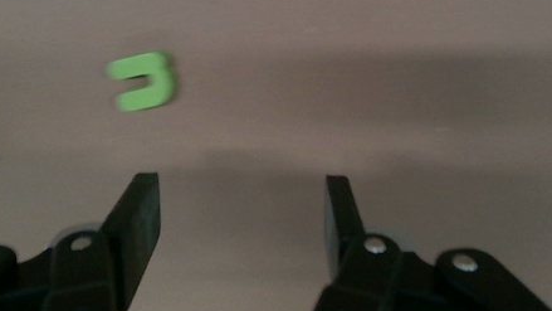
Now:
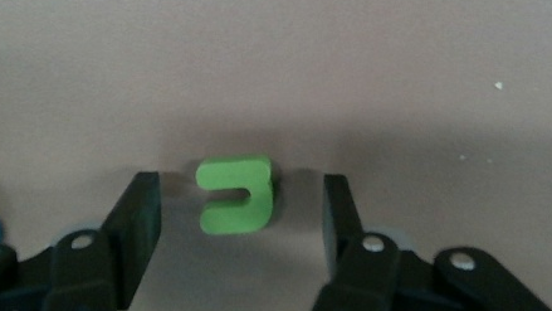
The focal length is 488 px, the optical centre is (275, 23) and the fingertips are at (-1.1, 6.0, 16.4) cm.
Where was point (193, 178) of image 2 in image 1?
[107, 73]
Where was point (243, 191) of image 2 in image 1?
[147, 77]
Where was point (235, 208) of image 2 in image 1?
[142, 89]
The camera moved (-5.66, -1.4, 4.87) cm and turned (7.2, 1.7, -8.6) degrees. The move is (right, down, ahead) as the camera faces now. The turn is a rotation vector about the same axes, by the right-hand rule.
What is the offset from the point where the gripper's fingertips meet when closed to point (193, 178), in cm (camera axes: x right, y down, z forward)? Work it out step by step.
Same point in image 1: (107, 73)
Lens distortion: small
Without the rotation = (107, 73) rotated by (-7.2, -1.7, 8.6) degrees = (77, 109)
Shift in x = 77 − 193 = -116 px
Pixels from centre = 77 − 275 = -198 px
Depth = (focal length × move right − pixels from centre × move ahead) / shift = (488 × (-5.66) − (-198) × 4.87) / (-116) = (-2762.08 − (-964.26)) / (-116) = -1797.82 / (-116) = 15.5 cm
Right of the camera = (x − centre x) × depth / focal length = (193 − 275) × 15.5 / 488 = -2.6 cm
Down from the camera = (y − centre y) × depth / focal length = (178 − 23) × 15.5 / 488 = 4.9 cm
Offset = (right, down, depth) − fingertips = (-2.6, 4.9, 15.5) − (-1.1, 6.0, 16.4) = (-1.5, -1.1, -0.9) cm
If I closed now, would that point be between the fingertips? maybe
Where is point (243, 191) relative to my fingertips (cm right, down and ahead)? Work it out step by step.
Same point in image 1: (147, 77)
Lens distortion: small
Without the rotation = (147, 77) rotated by (-7.2, -1.7, 8.6) degrees = (117, 119)
Shift in x = 117 − 243 = -126 px
Pixels from centre = 117 − 275 = -158 px
Depth = (focal length × move right − pixels from centre × move ahead) / shift = (488 × (-5.66) − (-158) × 4.87) / (-126) = (-2762.08 − (-769.46)) / (-126) = -1992.62 / (-126) = 15.8 cm
Right of the camera = (x − centre x) × depth / focal length = (243 − 275) × 15.8 / 488 = -1.0 cm
Down from the camera = (y − centre y) × depth / focal length = (191 − 23) × 15.8 / 488 = 5.4 cm
Offset = (right, down, depth) − fingertips = (-1.0, 5.4, 15.8) − (-1.1, 6.0, 16.4) = (0.1, -0.6, -0.6) cm
If I closed now, would that point be between the fingertips? yes
